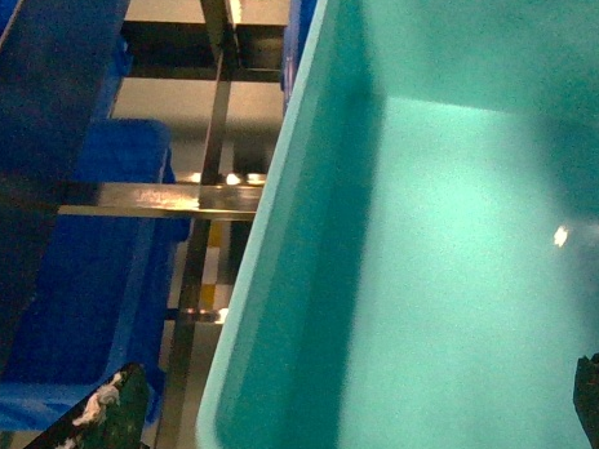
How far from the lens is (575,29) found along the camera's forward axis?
25.1 centimetres

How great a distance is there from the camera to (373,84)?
289 mm

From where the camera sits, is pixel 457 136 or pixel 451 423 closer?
pixel 451 423

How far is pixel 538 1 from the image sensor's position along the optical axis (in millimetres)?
247

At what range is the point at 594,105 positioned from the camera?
11.08 inches

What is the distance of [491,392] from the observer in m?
0.21

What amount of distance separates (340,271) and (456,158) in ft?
0.30

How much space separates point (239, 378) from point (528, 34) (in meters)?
0.22

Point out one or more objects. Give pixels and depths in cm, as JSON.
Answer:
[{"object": "bin", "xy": [478, 263], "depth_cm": 25.0}]

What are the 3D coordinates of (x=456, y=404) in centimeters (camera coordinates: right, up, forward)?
(6.8, -7.9, 22.0)

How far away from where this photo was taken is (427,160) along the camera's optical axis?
0.28 m

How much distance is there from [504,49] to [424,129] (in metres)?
0.06

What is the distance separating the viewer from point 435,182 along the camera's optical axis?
10.64 inches

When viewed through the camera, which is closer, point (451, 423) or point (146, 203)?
point (451, 423)

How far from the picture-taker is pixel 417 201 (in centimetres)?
27.0

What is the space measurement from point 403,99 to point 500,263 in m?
0.10

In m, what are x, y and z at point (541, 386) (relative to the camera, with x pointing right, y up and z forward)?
(0.102, -0.068, 0.212)
